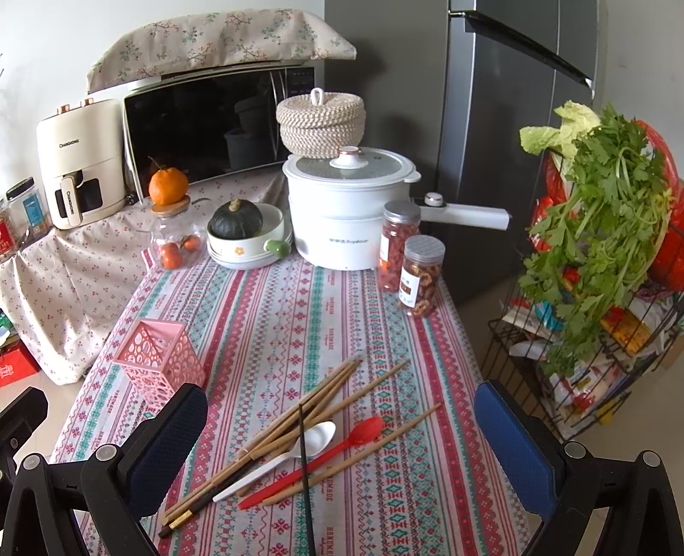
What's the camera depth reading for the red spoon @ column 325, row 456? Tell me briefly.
It's roughly 12.1 in from the lens.
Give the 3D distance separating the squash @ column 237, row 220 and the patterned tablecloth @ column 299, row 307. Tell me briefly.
About 8.0 in.
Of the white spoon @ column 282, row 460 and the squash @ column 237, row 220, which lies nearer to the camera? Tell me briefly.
It looks like the white spoon is nearer.
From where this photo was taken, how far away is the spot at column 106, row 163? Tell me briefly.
21.3 in.
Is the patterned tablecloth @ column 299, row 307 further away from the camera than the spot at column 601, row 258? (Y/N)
Y
